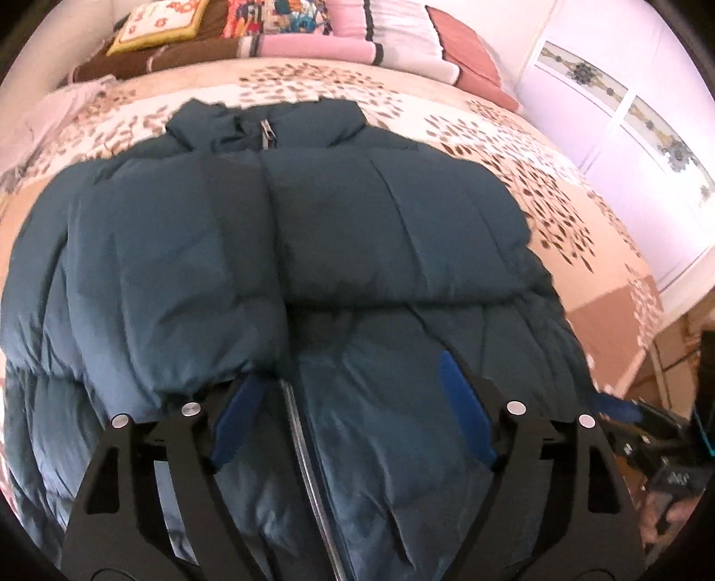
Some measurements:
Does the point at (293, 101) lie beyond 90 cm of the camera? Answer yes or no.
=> no
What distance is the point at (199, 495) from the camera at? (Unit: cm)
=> 4.0 cm
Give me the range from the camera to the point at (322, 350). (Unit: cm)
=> 15.9 cm
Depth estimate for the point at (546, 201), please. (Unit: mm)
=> 402 mm
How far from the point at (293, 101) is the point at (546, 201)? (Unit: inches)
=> 19.3 in
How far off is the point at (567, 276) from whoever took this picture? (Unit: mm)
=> 293 mm
